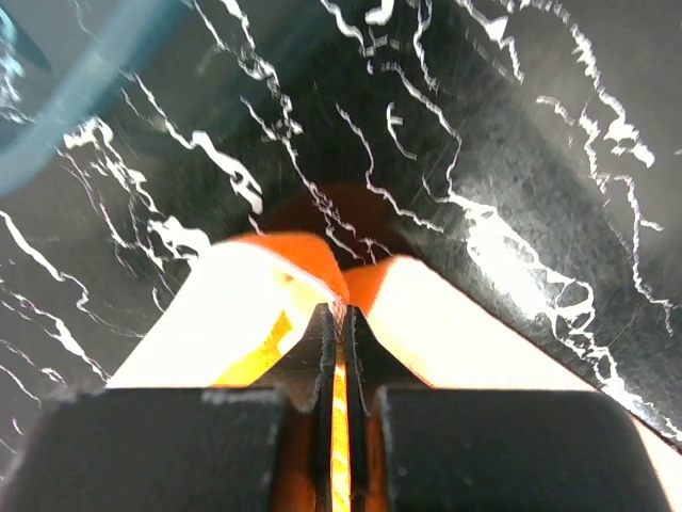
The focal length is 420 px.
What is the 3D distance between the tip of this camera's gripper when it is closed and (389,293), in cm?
8.1

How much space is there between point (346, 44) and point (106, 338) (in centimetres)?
23.8

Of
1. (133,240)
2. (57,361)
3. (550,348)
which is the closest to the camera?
(550,348)

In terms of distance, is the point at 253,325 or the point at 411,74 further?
the point at 253,325

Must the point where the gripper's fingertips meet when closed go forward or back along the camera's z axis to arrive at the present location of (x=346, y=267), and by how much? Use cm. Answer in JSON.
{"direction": "forward", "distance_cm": 8.0}

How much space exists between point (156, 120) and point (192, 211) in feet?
0.168

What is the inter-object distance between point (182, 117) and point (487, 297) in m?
0.186

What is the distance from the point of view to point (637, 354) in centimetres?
21.7

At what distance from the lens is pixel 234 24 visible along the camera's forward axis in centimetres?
19.6

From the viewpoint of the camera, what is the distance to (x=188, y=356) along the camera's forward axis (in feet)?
0.854

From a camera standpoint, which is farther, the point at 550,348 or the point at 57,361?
the point at 57,361

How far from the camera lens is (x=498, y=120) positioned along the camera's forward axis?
0.625 feet

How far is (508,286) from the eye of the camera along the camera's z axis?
0.216 meters

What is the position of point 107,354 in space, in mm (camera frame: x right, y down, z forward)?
(-163, 64, 283)

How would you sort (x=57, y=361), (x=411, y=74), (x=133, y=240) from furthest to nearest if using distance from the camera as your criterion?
(x=57, y=361) > (x=133, y=240) > (x=411, y=74)

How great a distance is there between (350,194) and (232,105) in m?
0.074

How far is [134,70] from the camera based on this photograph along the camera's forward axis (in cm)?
21.2

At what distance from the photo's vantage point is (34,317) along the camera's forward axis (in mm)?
283

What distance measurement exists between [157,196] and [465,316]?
184 mm

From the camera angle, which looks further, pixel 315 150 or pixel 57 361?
pixel 57 361

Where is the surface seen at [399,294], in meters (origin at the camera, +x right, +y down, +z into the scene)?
(0.029, 0.018, 0.225)

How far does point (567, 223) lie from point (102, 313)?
28.0 cm

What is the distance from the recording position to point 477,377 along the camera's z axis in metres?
0.232

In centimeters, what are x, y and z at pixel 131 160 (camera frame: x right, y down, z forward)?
(-11.9, -5.6, 23.0)

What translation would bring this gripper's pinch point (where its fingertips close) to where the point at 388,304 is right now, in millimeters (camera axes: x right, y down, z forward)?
(25, 4, 78)

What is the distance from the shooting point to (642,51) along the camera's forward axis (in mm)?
172

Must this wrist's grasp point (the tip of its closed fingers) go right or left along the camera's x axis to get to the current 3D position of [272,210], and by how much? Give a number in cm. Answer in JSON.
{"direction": "left", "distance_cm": 3.8}
